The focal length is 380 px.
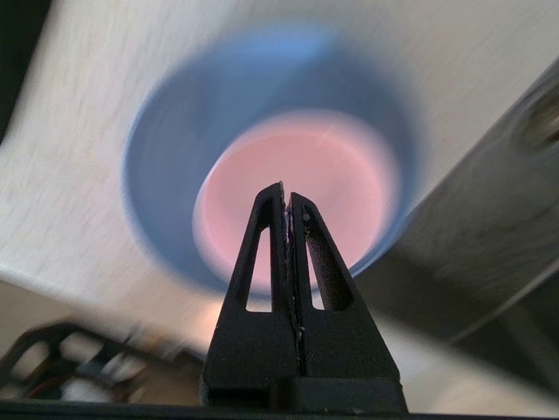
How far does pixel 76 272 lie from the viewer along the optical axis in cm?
28.6

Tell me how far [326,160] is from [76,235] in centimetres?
19.3

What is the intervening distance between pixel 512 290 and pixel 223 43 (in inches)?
27.35

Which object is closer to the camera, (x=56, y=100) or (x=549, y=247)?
(x=56, y=100)

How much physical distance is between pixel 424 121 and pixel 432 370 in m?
0.312

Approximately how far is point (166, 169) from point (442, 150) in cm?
19.7

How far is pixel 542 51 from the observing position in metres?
0.260

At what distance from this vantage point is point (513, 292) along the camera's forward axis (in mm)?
696

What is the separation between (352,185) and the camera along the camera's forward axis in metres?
0.270

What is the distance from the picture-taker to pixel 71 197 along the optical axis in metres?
0.257

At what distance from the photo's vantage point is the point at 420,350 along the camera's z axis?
0.423 meters

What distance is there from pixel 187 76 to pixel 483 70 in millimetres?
190

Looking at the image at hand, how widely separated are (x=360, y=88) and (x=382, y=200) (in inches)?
3.25

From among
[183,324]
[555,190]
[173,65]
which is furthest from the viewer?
[555,190]

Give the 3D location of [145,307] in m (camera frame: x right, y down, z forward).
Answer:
(-0.115, 0.084, 0.314)

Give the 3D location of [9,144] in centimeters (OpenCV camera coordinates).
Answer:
(-17.7, -4.3, 23.1)

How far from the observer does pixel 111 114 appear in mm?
229

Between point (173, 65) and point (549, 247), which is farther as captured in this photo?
point (549, 247)

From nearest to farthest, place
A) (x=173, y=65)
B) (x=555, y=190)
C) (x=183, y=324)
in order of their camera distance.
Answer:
(x=173, y=65) → (x=183, y=324) → (x=555, y=190)

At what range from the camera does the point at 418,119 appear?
0.264 metres

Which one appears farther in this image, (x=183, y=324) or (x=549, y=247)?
(x=549, y=247)

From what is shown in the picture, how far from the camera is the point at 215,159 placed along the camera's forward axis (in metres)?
0.246

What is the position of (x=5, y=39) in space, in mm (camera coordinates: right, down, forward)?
(-156, -97, 200)
